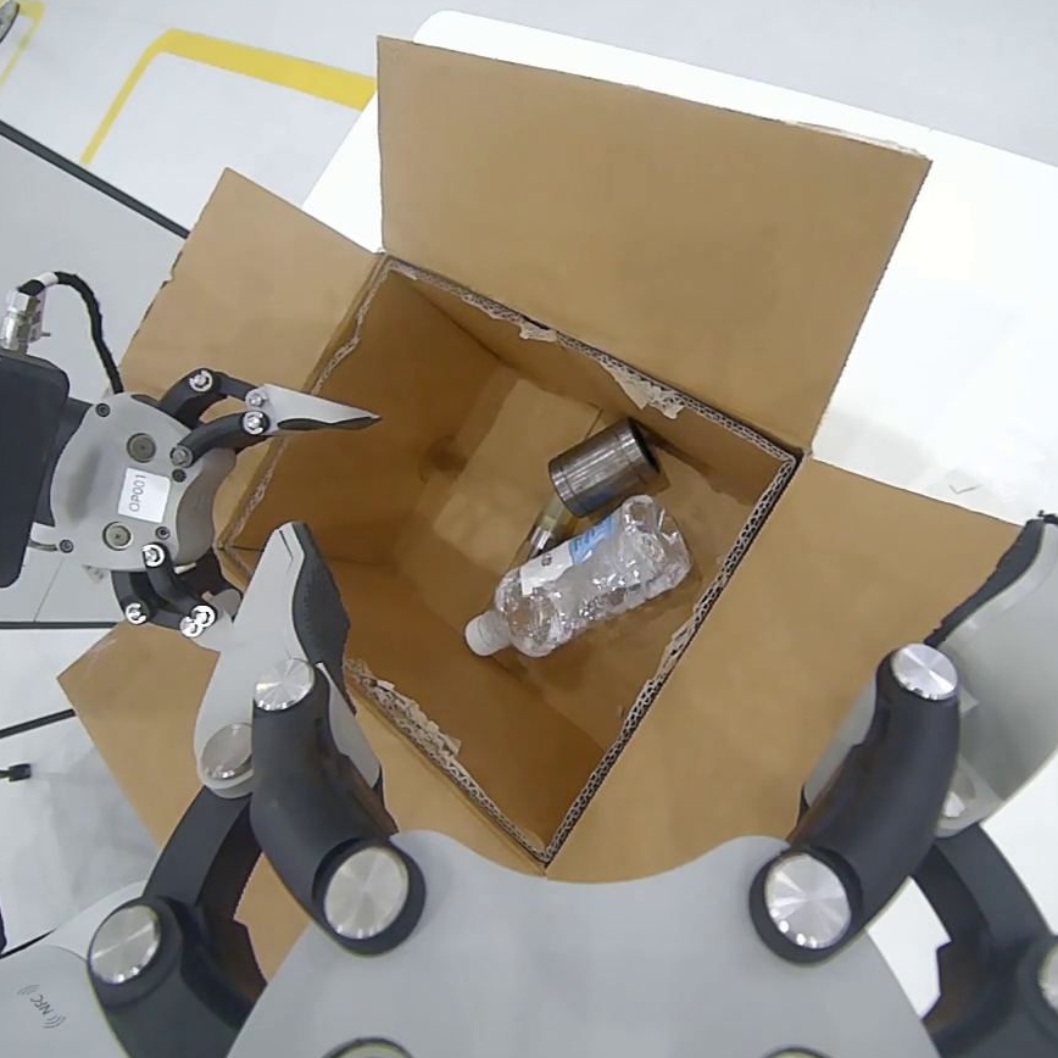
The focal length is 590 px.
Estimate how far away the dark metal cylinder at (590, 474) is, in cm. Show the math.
Real size ≈ 7.7 cm
Opposite edges: (556, 492), (649, 445)
Apparent size = √((649 − 556)² + (492 − 445)²) = 104 px
Depth = focal length × real size / apparent size = 590 × 7.7 / 104 = 43.7 cm
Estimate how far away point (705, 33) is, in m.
1.259
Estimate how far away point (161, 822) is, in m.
0.289
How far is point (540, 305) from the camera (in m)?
0.330
